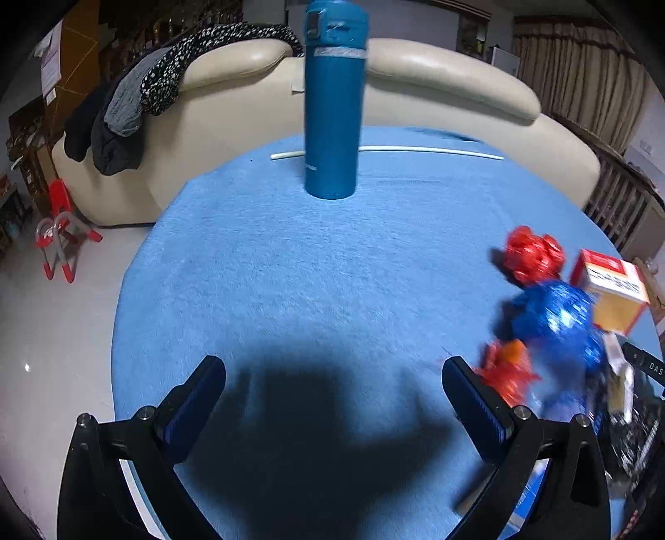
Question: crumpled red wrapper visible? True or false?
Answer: True

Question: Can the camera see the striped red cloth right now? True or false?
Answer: False

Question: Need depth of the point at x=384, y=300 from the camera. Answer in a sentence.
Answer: The estimated depth of the point at x=384, y=300 from the camera is 18.5 centimetres.

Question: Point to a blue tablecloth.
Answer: x=290, y=269

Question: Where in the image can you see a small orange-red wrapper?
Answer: x=509, y=374

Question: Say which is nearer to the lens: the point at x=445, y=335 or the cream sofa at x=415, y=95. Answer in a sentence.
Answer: From the camera's viewpoint, the closer of the point at x=445, y=335 and the cream sofa at x=415, y=95 is the point at x=445, y=335.

